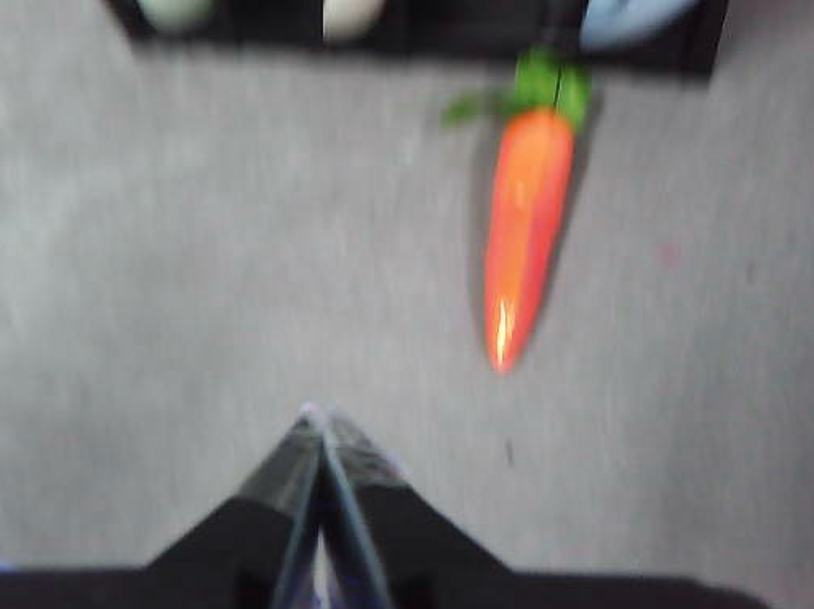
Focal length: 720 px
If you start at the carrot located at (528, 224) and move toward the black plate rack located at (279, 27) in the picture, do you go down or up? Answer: Up.
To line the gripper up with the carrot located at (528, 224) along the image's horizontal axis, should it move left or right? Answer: Right.
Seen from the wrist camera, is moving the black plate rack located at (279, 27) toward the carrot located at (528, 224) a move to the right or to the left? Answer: Right.
